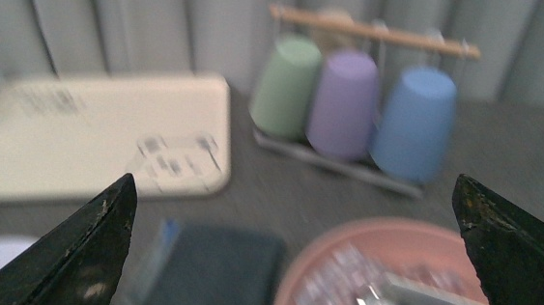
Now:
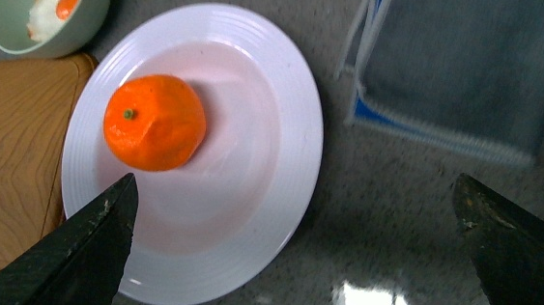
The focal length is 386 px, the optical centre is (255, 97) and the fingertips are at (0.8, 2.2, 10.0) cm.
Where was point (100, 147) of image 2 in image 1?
out of view
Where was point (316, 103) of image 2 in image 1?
out of view
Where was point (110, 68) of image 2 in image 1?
out of view
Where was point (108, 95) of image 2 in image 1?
out of view
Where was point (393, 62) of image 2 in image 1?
[165, 299]
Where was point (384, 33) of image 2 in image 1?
[162, 277]
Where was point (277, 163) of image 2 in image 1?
out of view
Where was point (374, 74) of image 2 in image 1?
out of view
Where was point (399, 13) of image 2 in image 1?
[174, 263]
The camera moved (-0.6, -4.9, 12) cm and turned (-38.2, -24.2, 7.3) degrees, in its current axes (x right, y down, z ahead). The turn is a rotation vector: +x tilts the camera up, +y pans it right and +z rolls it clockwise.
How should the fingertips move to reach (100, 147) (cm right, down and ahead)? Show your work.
Same point in image 1: out of view, so can't triangulate
Depth by eye: about 31.1 cm
Right of the camera = (x - centre x) * depth / focal length = (100 - 255) * 31.1 / 386 = -12.5 cm
Down from the camera = (y - centre y) * depth / focal length = (147 - 97) * 31.1 / 386 = 4.0 cm
Offset = (right, down, depth) - fingertips = (-12.5, 4.0, 31.1) - (0.8, 2.2, 10.0) = (-13.3, 1.8, 21.1) cm
Is that point where the fingertips would close? no
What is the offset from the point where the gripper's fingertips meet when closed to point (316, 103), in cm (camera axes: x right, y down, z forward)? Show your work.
Same point in image 1: out of view, so can't triangulate
Depth by eye: about 24.8 cm
Right of the camera = (x - centre x) * depth / focal length = (316 - 255) * 24.8 / 386 = 3.9 cm
Down from the camera = (y - centre y) * depth / focal length = (103 - 97) * 24.8 / 386 = 0.4 cm
Offset = (right, down, depth) - fingertips = (3.9, 0.4, 24.8) - (0.8, 2.2, 10.0) = (3.1, -1.8, 14.8) cm
Is that point where the fingertips would close? no
